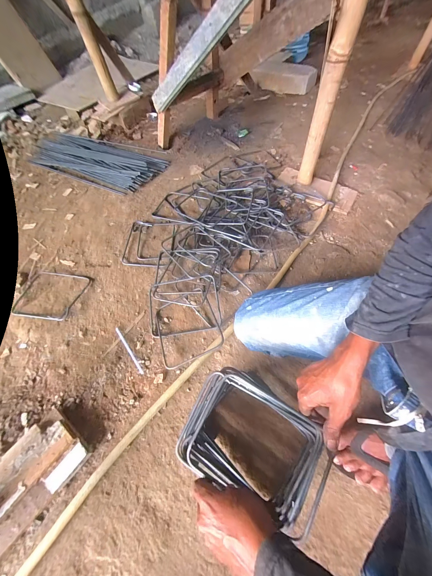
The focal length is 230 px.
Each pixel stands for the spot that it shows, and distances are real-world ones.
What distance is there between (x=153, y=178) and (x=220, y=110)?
0.679 m

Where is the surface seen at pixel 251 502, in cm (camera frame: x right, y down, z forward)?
(4.8, 29.3, 31.2)

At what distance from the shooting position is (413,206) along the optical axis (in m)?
0.930

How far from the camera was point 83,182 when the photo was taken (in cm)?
111.8

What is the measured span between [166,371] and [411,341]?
0.534 meters

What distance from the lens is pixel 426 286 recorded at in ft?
1.063

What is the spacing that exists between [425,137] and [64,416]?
1.985 metres

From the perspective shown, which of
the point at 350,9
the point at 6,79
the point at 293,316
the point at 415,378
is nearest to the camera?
the point at 415,378

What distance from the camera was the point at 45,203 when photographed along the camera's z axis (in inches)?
42.25

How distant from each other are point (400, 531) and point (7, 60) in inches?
105.28

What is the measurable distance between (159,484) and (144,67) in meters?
2.618

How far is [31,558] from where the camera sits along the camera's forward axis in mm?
425

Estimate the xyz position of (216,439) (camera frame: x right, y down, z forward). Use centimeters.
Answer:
(0.0, 36.1, 54.5)

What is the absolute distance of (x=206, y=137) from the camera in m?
1.245

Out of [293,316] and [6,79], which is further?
[6,79]

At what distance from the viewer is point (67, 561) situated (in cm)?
43.6

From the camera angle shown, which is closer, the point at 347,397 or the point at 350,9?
the point at 347,397

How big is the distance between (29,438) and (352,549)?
710 mm

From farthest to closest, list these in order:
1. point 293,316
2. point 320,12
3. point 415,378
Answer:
point 320,12 > point 293,316 > point 415,378

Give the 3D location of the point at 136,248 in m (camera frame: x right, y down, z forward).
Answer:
(-0.297, -0.149, 0.858)

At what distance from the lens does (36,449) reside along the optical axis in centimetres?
51.5

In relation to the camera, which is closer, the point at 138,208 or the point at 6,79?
the point at 138,208

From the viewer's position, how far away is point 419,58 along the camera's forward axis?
1506 millimetres
